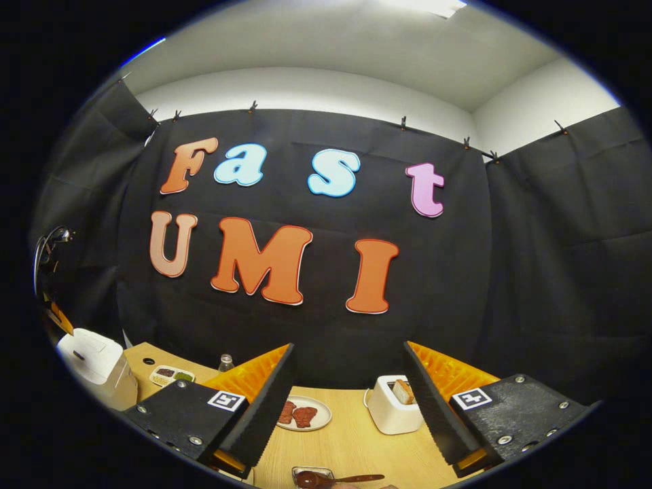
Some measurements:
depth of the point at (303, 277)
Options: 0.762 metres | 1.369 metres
0.762 metres
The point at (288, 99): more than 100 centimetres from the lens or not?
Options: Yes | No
Yes
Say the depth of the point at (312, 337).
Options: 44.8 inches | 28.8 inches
28.8 inches
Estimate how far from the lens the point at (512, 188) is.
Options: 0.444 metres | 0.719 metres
0.719 metres
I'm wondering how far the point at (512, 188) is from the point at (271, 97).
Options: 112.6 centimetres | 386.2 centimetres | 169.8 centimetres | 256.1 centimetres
169.8 centimetres
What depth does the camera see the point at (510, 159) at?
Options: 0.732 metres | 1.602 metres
0.732 metres
